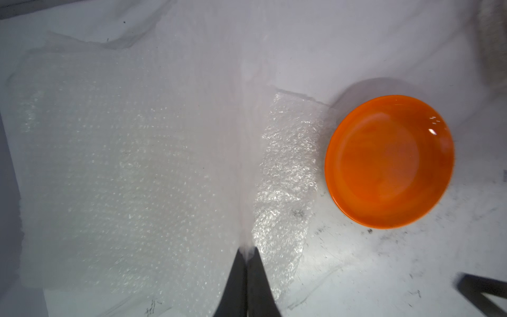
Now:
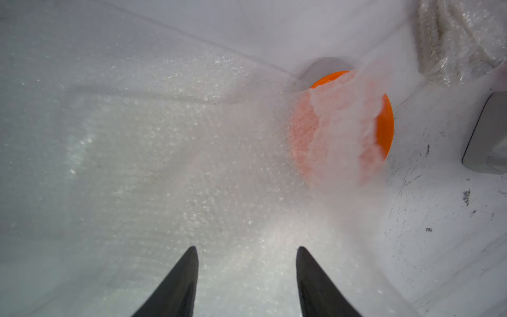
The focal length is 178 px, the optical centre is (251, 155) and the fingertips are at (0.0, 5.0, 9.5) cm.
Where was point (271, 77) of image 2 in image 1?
[299, 109]
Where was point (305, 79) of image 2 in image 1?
[338, 106]
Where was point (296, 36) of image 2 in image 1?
[327, 63]
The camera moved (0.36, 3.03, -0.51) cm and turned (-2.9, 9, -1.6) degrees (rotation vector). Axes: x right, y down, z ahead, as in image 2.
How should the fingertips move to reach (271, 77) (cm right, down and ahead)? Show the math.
Match in image 1: (299, 109)
Lens distortion: small, but non-square pixels can throw off triangulation
Depth: about 24.3 cm
Right of the camera: about 2.8 cm
Down from the camera: about -10.1 cm
From the fingertips = (right, down, depth) - fingertips = (2.8, -10.1, 24.3) - (0.0, 5.0, 9.5) = (2.8, -15.1, 14.8) cm
Between the fingers? no
